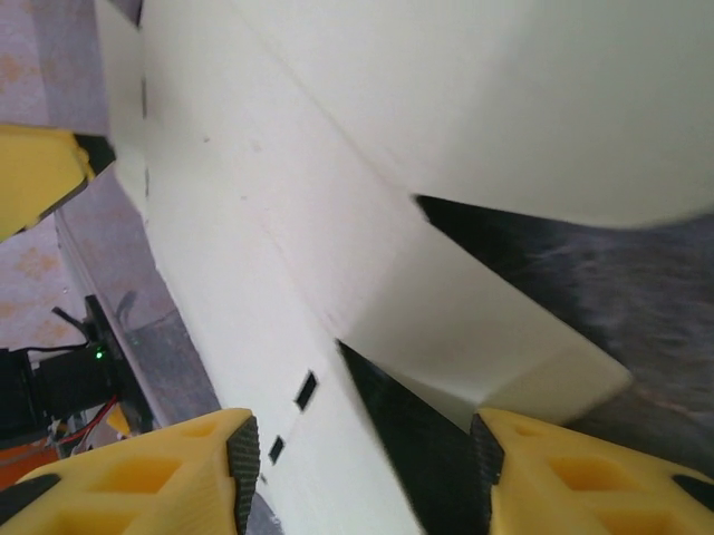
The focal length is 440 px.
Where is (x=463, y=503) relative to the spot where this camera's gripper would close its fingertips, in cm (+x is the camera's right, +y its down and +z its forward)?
(2.6, 2.7, 1.8)

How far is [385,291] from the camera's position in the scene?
0.114 m

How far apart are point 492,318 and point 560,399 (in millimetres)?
20

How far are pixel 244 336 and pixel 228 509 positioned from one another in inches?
4.76

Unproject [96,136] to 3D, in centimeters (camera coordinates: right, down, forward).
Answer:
(-14.1, -6.8, 23.1)

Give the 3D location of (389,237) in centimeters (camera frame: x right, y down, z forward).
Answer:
(0.7, -0.7, 11.0)

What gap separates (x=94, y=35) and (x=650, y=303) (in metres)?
0.352

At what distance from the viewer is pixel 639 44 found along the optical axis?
0.209ft

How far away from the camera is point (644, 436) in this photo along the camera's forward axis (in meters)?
0.075

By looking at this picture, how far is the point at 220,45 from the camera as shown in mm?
156

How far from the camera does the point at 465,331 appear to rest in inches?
3.79

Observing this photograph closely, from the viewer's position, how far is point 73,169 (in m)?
0.147

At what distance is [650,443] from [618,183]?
4.5 centimetres

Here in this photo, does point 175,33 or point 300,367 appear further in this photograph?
point 175,33

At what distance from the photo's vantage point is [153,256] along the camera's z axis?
0.284 metres

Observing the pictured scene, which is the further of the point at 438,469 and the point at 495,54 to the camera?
the point at 438,469

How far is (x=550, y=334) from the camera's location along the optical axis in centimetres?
8.2

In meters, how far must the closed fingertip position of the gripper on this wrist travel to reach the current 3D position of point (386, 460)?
0.046

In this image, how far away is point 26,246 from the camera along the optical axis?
0.634 m

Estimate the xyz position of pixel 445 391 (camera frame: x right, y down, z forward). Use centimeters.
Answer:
(2.0, 3.1, 10.5)

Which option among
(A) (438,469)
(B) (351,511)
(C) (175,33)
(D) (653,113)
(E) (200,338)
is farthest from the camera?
(E) (200,338)

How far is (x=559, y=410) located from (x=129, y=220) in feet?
1.022

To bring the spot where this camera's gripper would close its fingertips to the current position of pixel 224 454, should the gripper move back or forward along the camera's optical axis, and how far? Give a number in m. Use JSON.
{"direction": "back", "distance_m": 0.019}

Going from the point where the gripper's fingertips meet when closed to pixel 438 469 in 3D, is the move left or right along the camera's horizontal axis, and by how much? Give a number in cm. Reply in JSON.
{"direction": "right", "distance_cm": 2.0}

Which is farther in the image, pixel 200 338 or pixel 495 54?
pixel 200 338

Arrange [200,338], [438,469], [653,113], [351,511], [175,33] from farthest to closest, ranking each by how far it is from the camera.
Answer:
[200,338] > [175,33] > [351,511] > [438,469] > [653,113]

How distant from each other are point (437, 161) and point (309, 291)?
2.62 inches
